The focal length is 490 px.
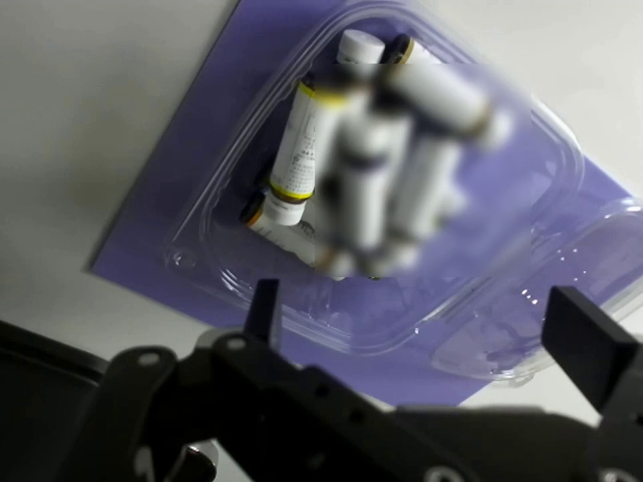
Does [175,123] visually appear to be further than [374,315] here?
No

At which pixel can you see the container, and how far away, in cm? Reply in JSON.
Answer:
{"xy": [354, 346], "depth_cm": 39.3}

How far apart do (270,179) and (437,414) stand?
7.34 inches

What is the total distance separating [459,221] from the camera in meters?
0.322

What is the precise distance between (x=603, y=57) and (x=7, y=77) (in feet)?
1.056

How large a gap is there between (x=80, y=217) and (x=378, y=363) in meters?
0.253

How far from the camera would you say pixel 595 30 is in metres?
0.255

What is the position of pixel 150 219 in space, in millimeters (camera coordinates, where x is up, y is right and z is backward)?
(14, -112, -323)

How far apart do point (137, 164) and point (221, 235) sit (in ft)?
0.226

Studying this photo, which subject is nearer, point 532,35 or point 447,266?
point 532,35

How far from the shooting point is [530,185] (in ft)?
1.007

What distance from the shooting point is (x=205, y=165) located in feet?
0.982

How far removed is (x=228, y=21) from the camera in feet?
0.825

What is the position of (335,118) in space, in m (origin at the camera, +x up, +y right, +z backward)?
(0.060, 0.007, -0.243)

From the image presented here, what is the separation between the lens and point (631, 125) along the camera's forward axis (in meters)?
0.285

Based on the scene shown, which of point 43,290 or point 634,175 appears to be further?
point 43,290

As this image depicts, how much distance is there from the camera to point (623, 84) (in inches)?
10.70

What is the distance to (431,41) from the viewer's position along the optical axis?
257 millimetres
